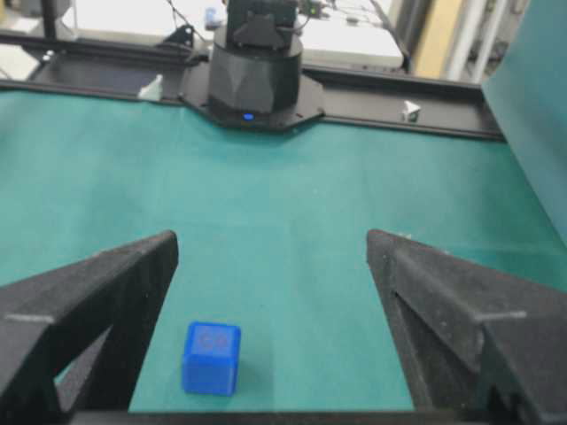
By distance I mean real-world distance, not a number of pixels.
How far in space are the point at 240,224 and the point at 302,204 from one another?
79 millimetres

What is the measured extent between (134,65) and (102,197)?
31.2 cm

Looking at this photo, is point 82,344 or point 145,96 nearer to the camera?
point 82,344

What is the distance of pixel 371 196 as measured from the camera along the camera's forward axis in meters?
0.646

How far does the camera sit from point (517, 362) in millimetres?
85

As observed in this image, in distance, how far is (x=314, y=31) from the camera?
1.022 meters

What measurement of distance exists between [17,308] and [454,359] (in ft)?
0.275

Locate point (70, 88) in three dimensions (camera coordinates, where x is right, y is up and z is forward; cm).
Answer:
(-26.1, 16.6, 72.2)

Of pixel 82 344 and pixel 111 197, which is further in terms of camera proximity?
pixel 111 197

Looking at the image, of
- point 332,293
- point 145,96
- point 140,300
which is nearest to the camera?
point 140,300

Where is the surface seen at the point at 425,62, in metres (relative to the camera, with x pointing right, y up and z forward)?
(0.451, 0.485, 1.764)

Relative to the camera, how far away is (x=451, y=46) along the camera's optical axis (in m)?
1.756

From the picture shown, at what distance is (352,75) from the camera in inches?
32.85

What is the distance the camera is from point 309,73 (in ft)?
2.720

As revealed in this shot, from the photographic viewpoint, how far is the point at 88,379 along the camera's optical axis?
0.393 feet

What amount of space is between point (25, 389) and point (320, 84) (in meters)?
0.735

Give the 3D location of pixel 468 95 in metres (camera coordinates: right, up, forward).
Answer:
(0.280, 0.185, 0.849)

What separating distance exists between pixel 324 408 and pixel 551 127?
0.455 meters

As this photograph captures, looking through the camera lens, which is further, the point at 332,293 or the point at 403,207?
the point at 403,207

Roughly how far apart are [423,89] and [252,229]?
417 millimetres

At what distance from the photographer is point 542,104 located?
69.5 cm

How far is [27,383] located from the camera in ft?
0.268

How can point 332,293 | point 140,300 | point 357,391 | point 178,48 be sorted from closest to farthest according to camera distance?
1. point 140,300
2. point 357,391
3. point 332,293
4. point 178,48
